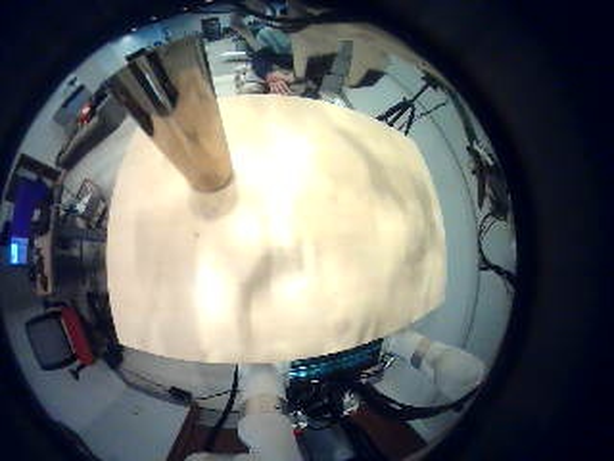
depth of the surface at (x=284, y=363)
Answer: 29.6 cm
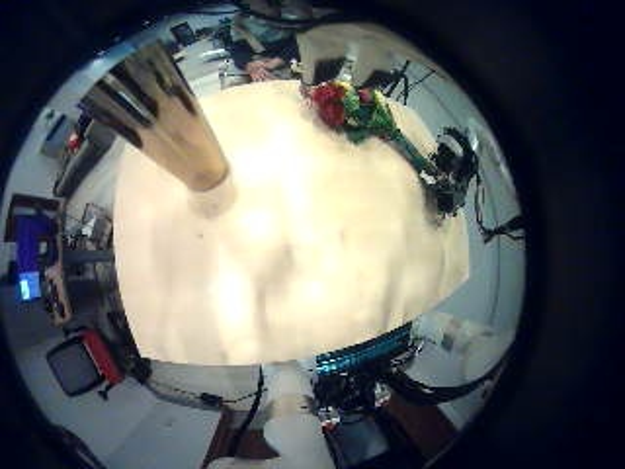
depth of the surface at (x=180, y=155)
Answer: 15.5 cm
